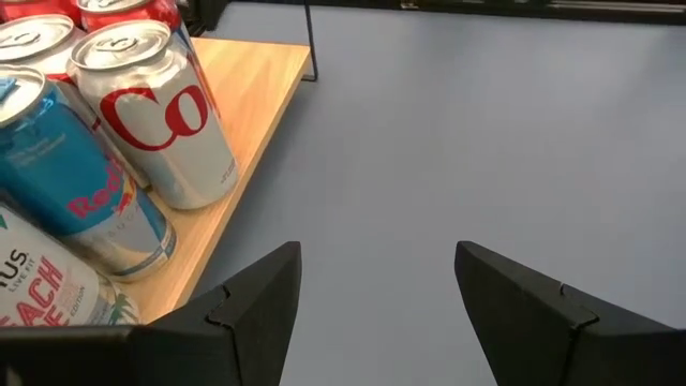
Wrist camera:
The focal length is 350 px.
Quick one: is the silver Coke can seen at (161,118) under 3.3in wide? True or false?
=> true
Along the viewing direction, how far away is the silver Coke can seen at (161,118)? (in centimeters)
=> 20.2
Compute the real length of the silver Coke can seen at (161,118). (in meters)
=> 0.129
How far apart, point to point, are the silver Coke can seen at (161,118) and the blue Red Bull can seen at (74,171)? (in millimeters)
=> 55
